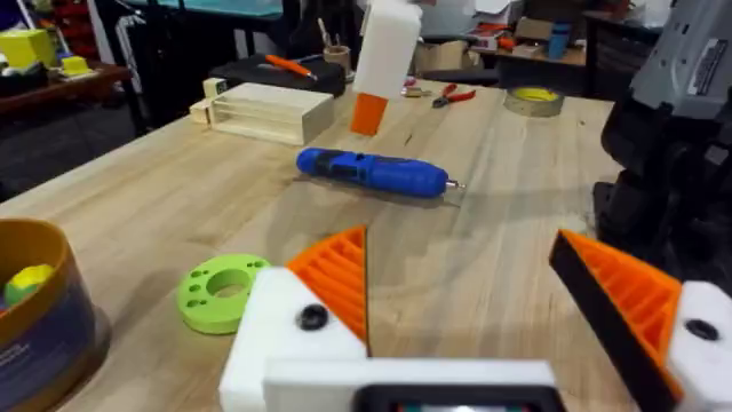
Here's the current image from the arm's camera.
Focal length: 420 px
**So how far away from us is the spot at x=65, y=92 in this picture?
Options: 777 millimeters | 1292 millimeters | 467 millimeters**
1292 millimeters

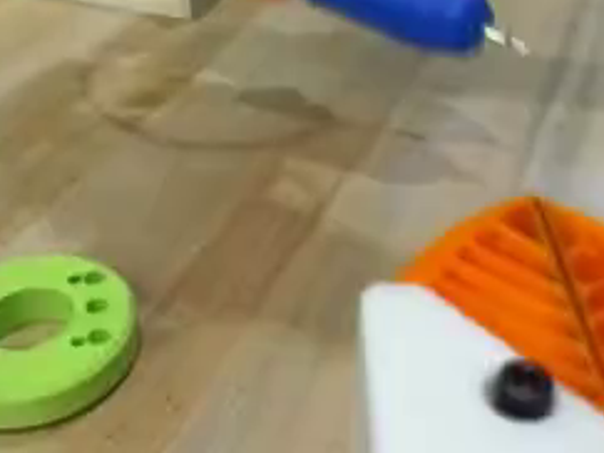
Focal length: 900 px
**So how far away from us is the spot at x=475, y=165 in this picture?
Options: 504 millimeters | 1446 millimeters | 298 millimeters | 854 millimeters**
504 millimeters

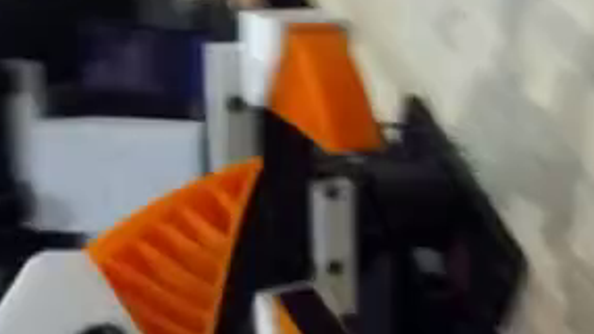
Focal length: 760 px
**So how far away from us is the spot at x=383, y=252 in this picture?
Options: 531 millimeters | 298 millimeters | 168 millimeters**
531 millimeters

